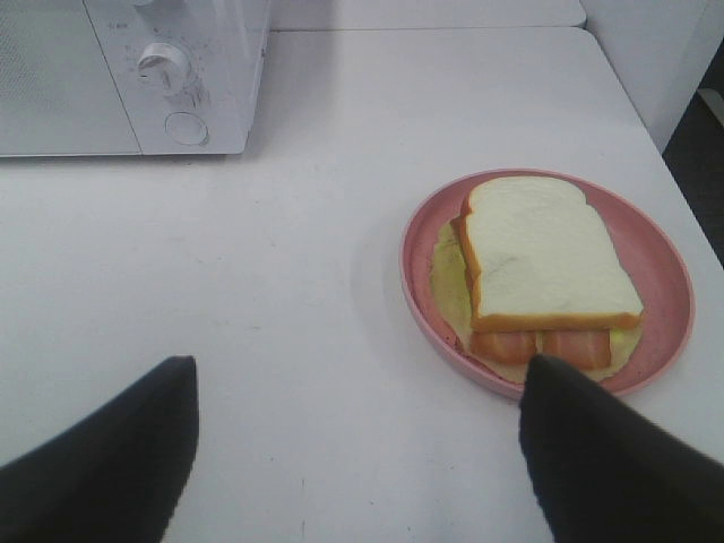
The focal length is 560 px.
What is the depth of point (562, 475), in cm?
10.2
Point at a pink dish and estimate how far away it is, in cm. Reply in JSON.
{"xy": [649, 257], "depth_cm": 43.3}
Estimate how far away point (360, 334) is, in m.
0.417
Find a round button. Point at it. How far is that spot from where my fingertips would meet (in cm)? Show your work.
Where the fingertips would meet: pixel (362, 397), depth ≈ 12.0 cm
Round button: pixel (187, 129), depth ≈ 49.7 cm
Ahead = object depth - fingertip depth = 49.7 - 12.0 = 37.7 cm
Right of the fingertips ≈ -15.3 cm
Down from the fingertips ≈ -13.7 cm
Total distance = √(ahead² + right² + down²) = √(37.7² + (-15.3)² + (-13.7)²) = 42.9 cm
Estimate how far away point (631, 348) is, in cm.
38.0
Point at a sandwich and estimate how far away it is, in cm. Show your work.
Location: (528, 279)
Opposite edges: (449, 325), (613, 247)
Size in the image = √((613 - 449)² + (325 - 247)²) = 182 px
Actual size ≈ 12.7 cm
Depth = focal length · actual size / size in the image = 560 · 12.7 / 182 = 39.1 cm
